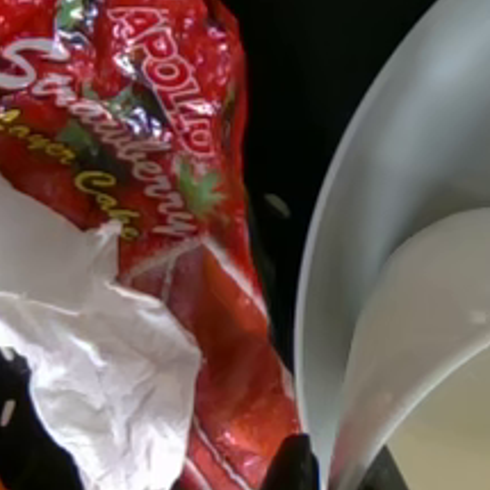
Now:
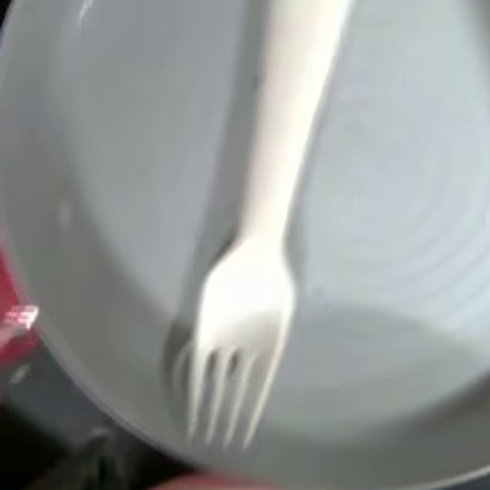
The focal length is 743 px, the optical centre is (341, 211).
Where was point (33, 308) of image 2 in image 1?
hidden
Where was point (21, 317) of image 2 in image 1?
out of view
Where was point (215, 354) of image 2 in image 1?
out of view
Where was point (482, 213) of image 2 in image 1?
out of view
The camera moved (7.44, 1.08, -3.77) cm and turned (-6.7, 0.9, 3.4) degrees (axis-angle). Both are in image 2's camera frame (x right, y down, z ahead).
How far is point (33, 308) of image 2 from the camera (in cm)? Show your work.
Match in image 1: hidden, so can't triangulate
Depth by eye ≈ 19.2 cm
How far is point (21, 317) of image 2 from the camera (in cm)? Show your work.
Match in image 1: out of view, so can't triangulate
Depth by eye ≈ 19.3 cm
